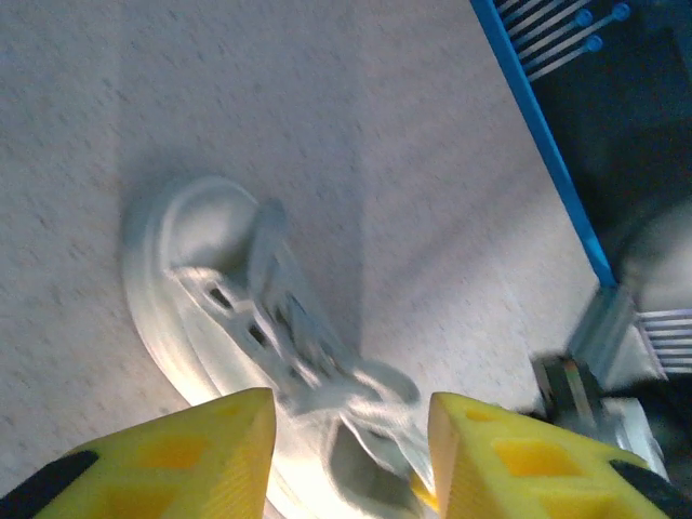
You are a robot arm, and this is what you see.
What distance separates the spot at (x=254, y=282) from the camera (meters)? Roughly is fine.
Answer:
Approx. 0.23 meters.
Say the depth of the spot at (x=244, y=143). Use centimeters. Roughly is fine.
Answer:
Approx. 32 centimeters.
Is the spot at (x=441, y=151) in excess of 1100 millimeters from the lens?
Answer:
No.
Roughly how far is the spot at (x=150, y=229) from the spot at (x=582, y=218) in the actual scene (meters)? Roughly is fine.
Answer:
Approx. 0.67 meters.
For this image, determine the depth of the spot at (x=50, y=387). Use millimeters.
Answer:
Approx. 218 millimeters.
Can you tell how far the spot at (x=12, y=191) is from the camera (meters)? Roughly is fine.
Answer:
Approx. 0.22 meters.
